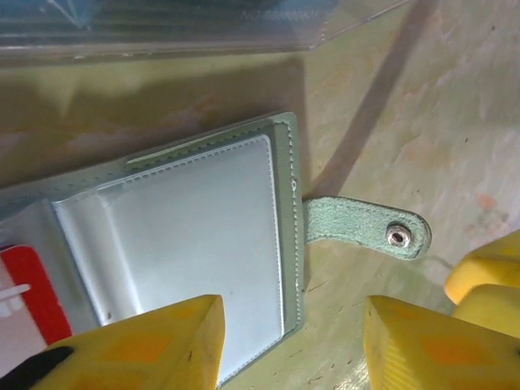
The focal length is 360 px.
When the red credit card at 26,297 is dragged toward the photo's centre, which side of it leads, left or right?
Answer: Right
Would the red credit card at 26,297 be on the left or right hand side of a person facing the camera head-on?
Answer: Right
